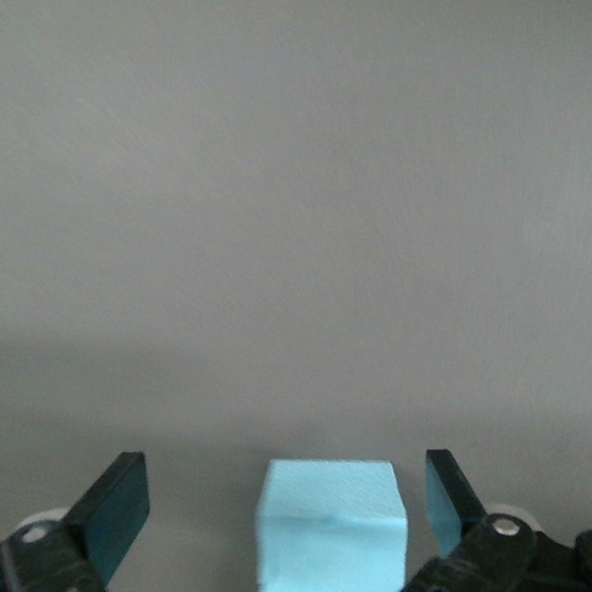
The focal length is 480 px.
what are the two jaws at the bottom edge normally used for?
gripping and holding objects

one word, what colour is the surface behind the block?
Grey

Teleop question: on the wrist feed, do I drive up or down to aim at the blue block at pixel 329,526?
down

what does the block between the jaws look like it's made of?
foam or a similar soft material

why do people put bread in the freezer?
Freezing bread keeps it from going stale or mouldy for longer.

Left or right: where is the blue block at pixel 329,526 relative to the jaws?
right

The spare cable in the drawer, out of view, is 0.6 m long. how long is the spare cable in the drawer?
0.6 m

